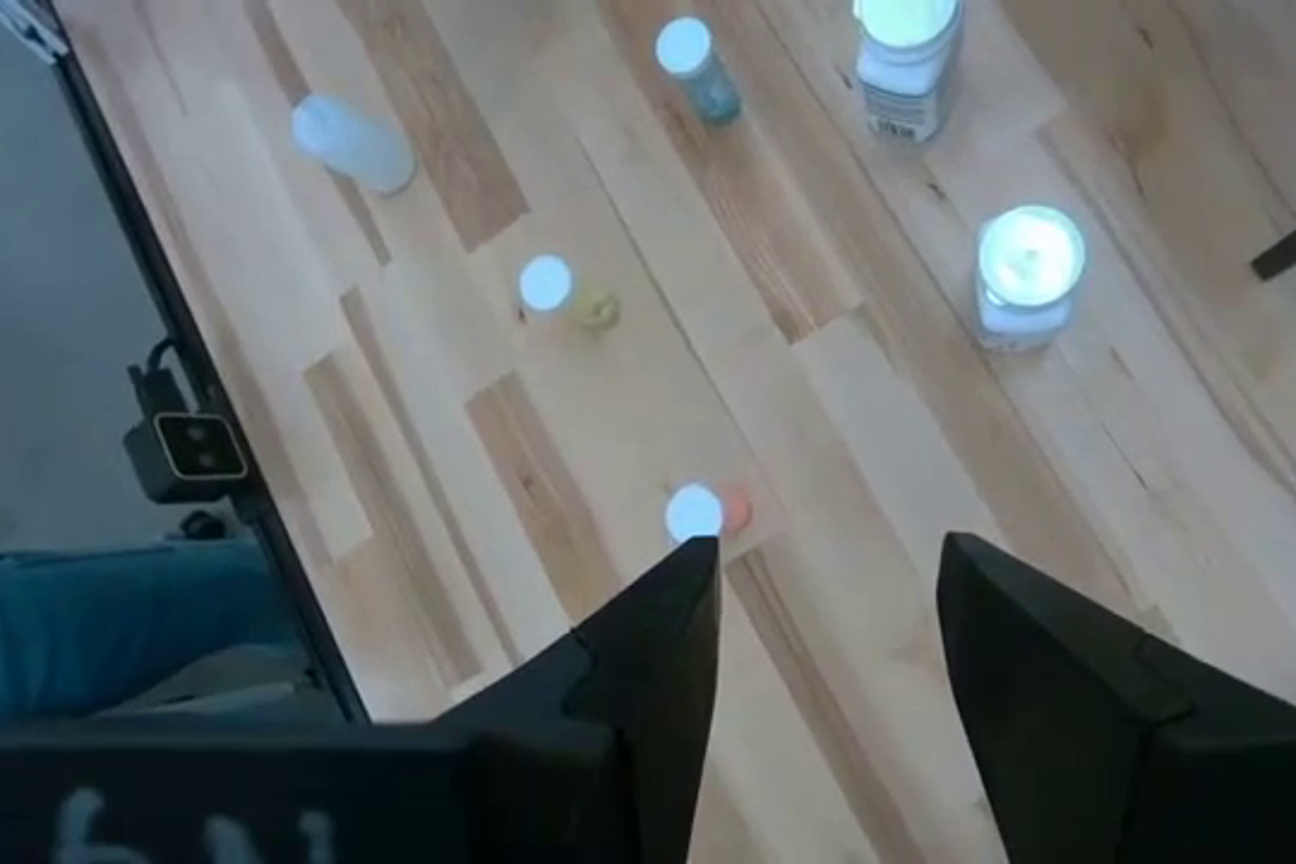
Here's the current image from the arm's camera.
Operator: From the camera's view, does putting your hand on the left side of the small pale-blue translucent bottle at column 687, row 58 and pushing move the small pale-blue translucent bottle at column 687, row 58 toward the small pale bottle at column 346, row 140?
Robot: no
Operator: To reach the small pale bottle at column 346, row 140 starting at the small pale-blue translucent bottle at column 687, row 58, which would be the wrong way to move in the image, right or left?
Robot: right
